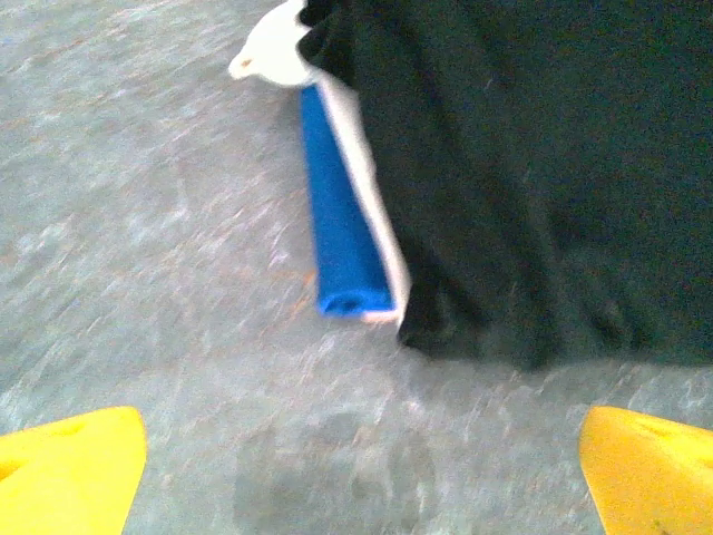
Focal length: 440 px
lateral/vertical alignment correction for the blue t-shirt at (340, 213)
Answer in a sentence.

Pointing the fingers straight at the blue t-shirt at (340, 213) calls for a shift of 0.010 metres to the left and 0.006 metres up.

how far do my fingers have to go to hit the white lid at (273, 57), each way
Answer in a sentence.

To land the fingertips on the white lid at (273, 57), translate the gripper 0.046 metres to the left, 0.070 metres up and 0.183 metres forward.

How far in front of the end effector tip, along its axis, is the blue t-shirt at (340, 213)? Answer in a sentence.

The along-axis distance from the fingertips to the blue t-shirt at (340, 213) works out to 0.121 metres.

